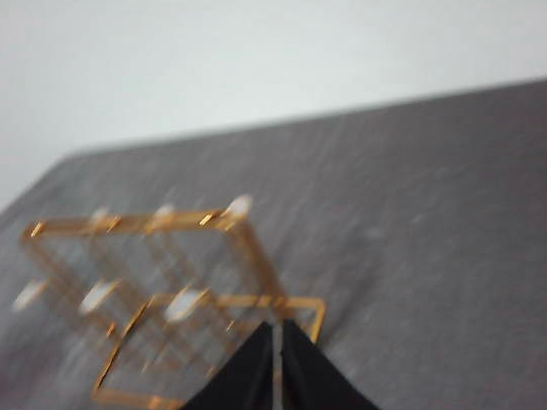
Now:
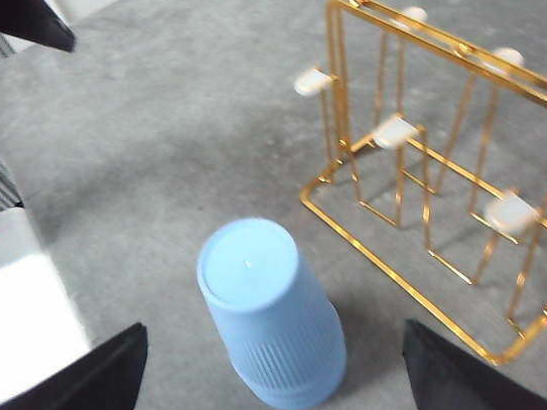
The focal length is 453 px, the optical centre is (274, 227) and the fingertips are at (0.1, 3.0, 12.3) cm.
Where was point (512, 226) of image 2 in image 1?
[187, 311]
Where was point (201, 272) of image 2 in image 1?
out of view
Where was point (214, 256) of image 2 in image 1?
out of view
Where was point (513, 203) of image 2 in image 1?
[185, 297]
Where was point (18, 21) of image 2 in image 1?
out of view
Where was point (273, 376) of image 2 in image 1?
out of view
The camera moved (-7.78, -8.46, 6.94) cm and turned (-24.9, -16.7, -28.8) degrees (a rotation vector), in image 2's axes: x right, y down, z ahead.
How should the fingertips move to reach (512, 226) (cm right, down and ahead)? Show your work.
Same point in image 1: (187, 311)
Lens distortion: small
Corrected for the turn = (187, 311) rotated by (24.9, 16.7, 28.8) degrees = (336, 98)
Disparity in x = 336 - 512 = -176 px
Pixels from centre = 336 - 274 = 62 px
Depth = (focal length * move right - pixels from centre * move ahead) / disparity = (453 * (-7.78) - 62 * 6.94) / (-176) = (-3524.34 - 430.28) / (-176) = -3954.62 / (-176) = 22.5 cm
Right of the camera ≈ 11.7 cm
Down from the camera ≈ -0.1 cm
From the fingertips = (right, down, depth) - fingertips = (11.7, -0.1, 22.5) - (0.1, 3.0, 12.3) = (11.6, -3.1, 10.2) cm
Is that point where the fingertips would close? no
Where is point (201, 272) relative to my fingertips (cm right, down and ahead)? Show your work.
Same point in image 1: out of view, so can't triangulate
Depth by eye ≈ 25.1 cm
Right of the camera = (x - centre x) * depth / focal length = (201 - 274) * 25.1 / 453 = -4.0 cm
Down from the camera = (y - centre y) * depth / focal length = (272 - 227) * 25.1 / 453 = 2.5 cm
From the fingertips = (right, down, depth) - fingertips = (-4.0, 2.5, 25.1) - (0.1, 3.0, 12.3) = (-4.1, -0.5, 12.8) cm
Is that point where the fingertips would close? no
